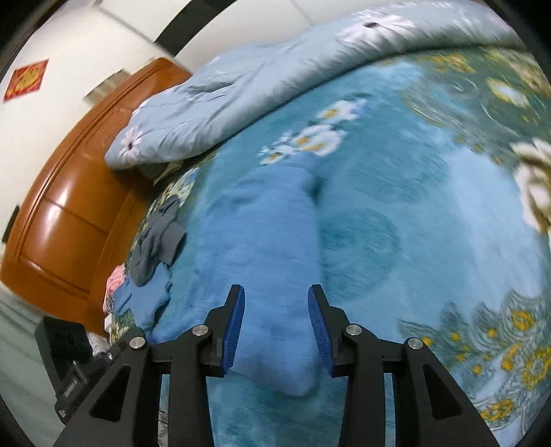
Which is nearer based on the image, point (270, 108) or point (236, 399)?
point (236, 399)

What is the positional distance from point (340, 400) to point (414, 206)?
184 mm

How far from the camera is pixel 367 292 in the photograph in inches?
6.25

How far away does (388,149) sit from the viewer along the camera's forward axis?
0.212 m

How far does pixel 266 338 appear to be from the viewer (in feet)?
0.494

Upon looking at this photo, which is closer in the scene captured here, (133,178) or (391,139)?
(391,139)

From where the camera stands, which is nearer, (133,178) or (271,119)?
(271,119)

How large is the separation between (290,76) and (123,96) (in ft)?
3.492

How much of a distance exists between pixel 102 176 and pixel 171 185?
371 mm

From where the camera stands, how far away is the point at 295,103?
0.424 m

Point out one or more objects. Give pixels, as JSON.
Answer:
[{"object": "wooden headboard", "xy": [69, 213]}]

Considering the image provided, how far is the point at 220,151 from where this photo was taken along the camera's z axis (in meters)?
0.558

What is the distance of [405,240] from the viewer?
15.6 centimetres

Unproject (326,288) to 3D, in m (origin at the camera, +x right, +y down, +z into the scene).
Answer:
(0.047, 0.048, 0.185)

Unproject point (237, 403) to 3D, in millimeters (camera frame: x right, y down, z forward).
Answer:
(-41, 188, 178)

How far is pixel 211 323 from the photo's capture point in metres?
0.085

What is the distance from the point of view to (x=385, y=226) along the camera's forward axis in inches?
6.97

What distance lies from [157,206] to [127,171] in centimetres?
29.9
